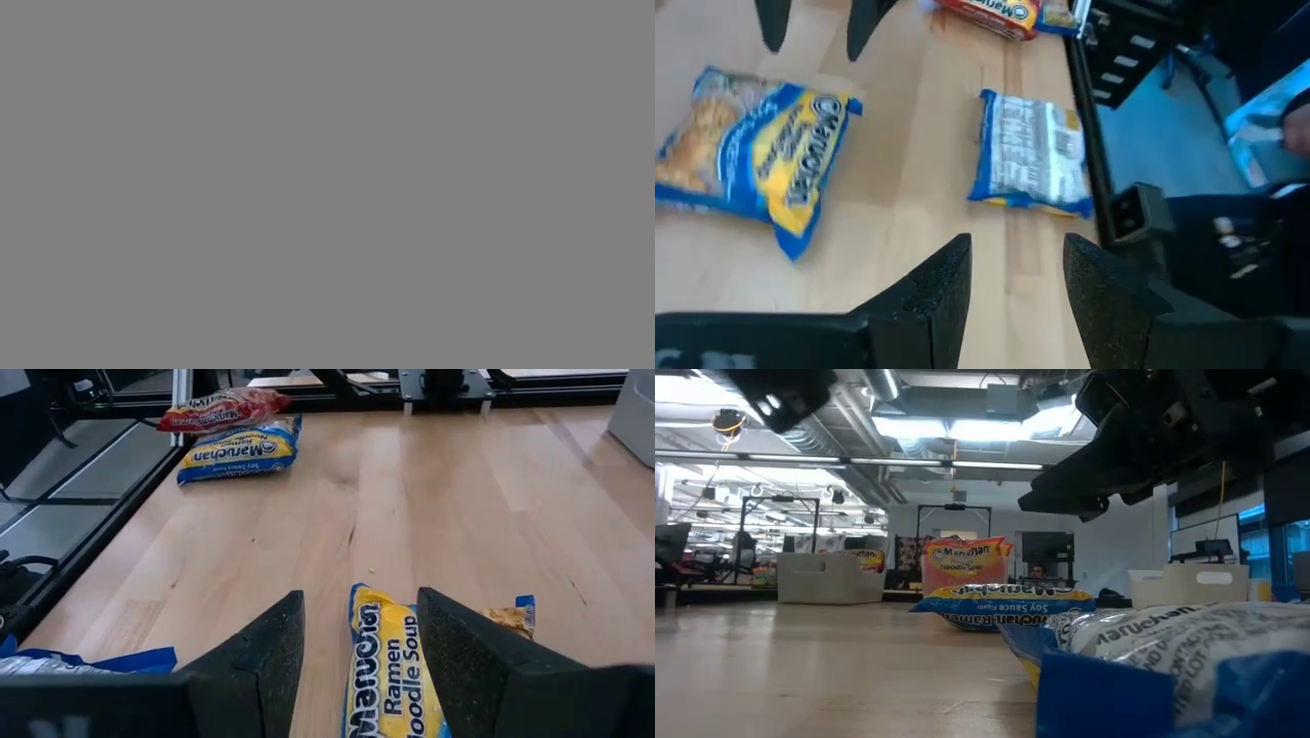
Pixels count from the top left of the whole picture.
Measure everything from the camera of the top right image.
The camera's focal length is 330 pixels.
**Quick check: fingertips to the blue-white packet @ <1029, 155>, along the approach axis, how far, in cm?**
19.6

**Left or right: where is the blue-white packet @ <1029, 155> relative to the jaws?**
right

